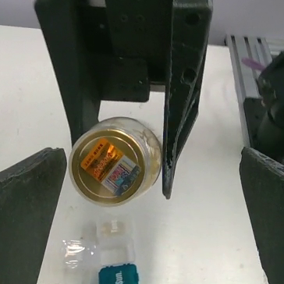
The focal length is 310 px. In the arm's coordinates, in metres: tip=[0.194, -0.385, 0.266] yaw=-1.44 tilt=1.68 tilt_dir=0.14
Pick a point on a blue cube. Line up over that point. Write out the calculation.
Blue cube: pixel (117, 282)
Spot straight below the gripper: (150, 157)
Error right in the picture ≈ -0.023 m
Error up in the picture ≈ 0.011 m, ignoring height (the point only appears below the landing spot because of the viewpoint)
Picture right, in the arm's axes = (cos(yaw), sin(yaw)) = (cos(-1.44), sin(-1.44)) = (0.130, -0.991)
Picture up, in the arm's axes = (-sin(yaw), cos(yaw)) = (0.991, 0.130)
Move = error right × picture right + error up × picture up = -0.023 × (0.130, -0.991) + 0.011 × (0.991, 0.130) = (0.008, 0.024) m
New position = tip + move = (0.194, -0.385) + (0.008, 0.024) = (0.202, -0.361) m
Distance to move = √(0.008² + 0.024²) = 0.025 m
Lined up before moving (within 0.02 m)? 0.025 ≥ 0.02, so no
